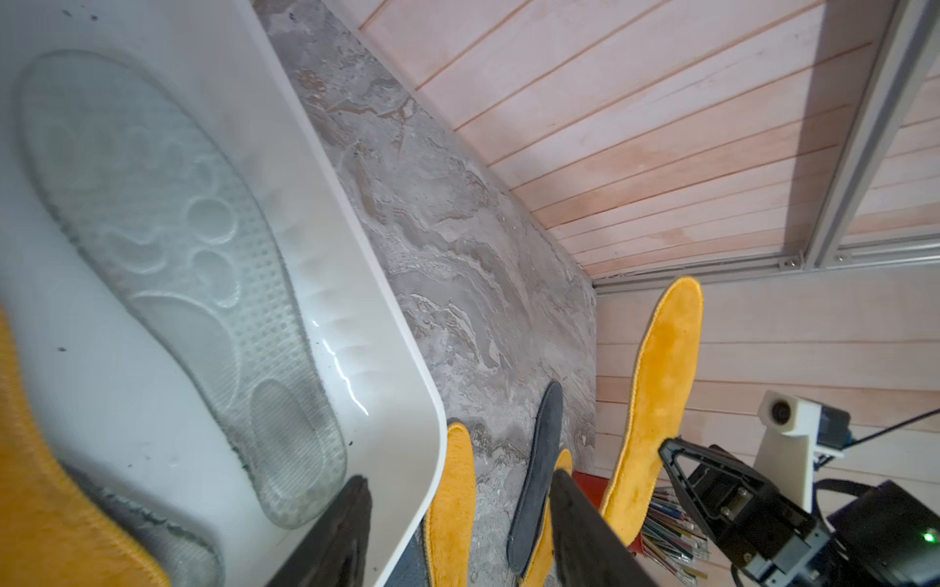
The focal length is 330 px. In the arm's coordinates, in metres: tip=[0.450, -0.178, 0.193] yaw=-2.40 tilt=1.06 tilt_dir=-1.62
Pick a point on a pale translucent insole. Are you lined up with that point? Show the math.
Pale translucent insole: pixel (148, 200)
Where the gripper would land if lowered straight down: (245, 427)
Error right in the picture: about -0.059 m
Error up in the picture: about 0.112 m
Picture right, in the arm's axes = (cos(yaw), sin(yaw)) = (cos(-2.40), sin(-2.40)) = (-0.737, -0.675)
Picture up, in the arm's axes = (-sin(yaw), cos(yaw)) = (0.675, -0.737)
Move = error right * picture right + error up * picture up = -0.059 * (-0.737, -0.675) + 0.112 * (0.675, -0.737) = (0.119, -0.043) m
New position = tip + move = (0.450, -0.178) + (0.119, -0.043) = (0.569, -0.221) m
Distance to move = sqrt(0.119^2 + (-0.043)^2) = 0.127 m
Lined up (within 0.02 m)? 0.127 >= 0.02, so no
